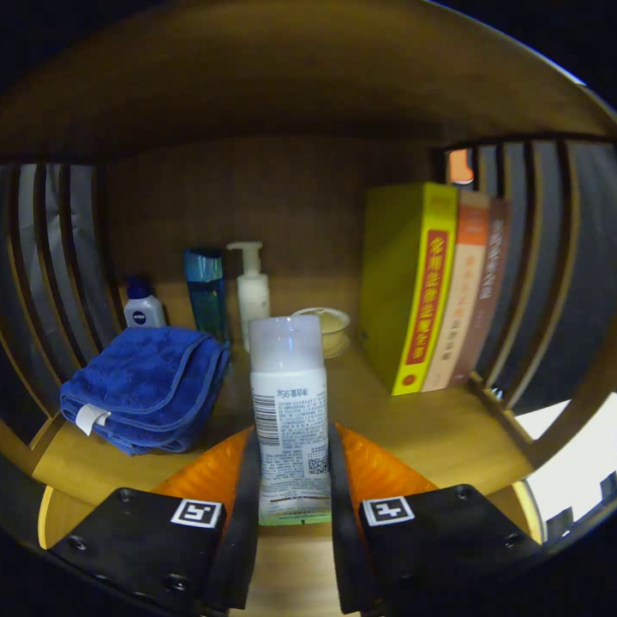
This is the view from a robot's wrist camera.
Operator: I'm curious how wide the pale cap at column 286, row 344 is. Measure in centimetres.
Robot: 3.0 centimetres
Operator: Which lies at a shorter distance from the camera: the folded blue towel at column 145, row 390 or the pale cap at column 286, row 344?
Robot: The pale cap
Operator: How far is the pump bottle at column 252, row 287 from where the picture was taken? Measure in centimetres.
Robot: 42.0 centimetres
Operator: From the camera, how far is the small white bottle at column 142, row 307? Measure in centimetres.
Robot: 40.6 centimetres
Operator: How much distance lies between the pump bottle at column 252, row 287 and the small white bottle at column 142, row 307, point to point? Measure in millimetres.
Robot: 185 millimetres
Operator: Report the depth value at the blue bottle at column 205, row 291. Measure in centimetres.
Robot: 39.9 centimetres
